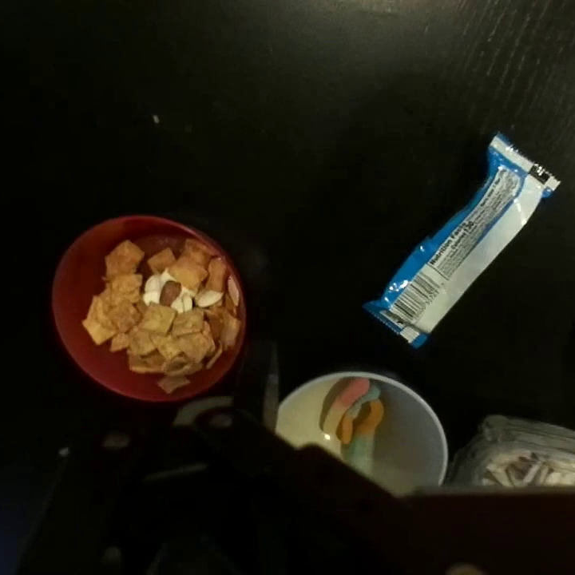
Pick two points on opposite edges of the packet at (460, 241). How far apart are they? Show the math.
Actual size: about 13.6 cm
Endpoints: (391, 329), (527, 158)
Apparent size = sqrt((527 - 391)^2 + (329 - 158)^2) = 218 px
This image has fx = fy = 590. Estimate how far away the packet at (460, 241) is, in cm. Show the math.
Distance = focal length * actual size / apparent size = 590 * 13.6 / 218 = 36.8 cm
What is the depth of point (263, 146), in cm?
37.2
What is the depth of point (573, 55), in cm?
34.7
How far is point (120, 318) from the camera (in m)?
0.38
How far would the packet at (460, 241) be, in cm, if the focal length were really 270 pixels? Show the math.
Distance = focal length * actual size / apparent size = 270 * 13.6 / 218 = 16.8 cm
